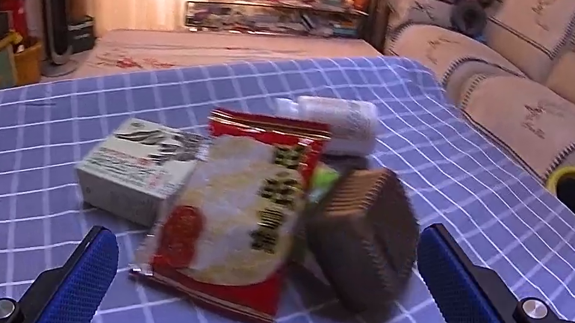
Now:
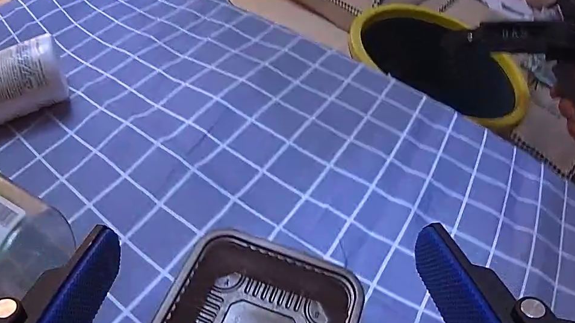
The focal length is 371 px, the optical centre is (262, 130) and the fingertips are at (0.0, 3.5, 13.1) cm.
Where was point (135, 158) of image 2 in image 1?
[425, 215]
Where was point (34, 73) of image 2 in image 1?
[362, 127]
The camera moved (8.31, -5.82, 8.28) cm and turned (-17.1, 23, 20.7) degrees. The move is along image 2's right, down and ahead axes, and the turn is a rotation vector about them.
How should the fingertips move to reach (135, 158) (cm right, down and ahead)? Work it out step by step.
Same point in image 1: (425, 215)
Lens distortion: too large to triangulate
Depth ≈ 20.1 cm
Right of the camera ≈ -7.2 cm
Down from the camera ≈ 1.6 cm
Offset = (right, down, depth) - fingertips = (-7.2, 1.6, 20.1) - (0.0, 3.5, 13.1) = (-7.2, -1.9, 7.0) cm
Is that point where the fingertips would close? no
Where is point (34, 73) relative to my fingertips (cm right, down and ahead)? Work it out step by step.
Same point in image 1: (362, 127)
Lens distortion: too large to triangulate
Depth ≈ 19.6 cm
Right of the camera ≈ -14.1 cm
Down from the camera ≈ -3.5 cm
Offset = (right, down, depth) - fingertips = (-14.1, -3.5, 19.6) - (0.0, 3.5, 13.1) = (-14.1, -7.0, 6.5) cm
Is that point where the fingertips would close? no
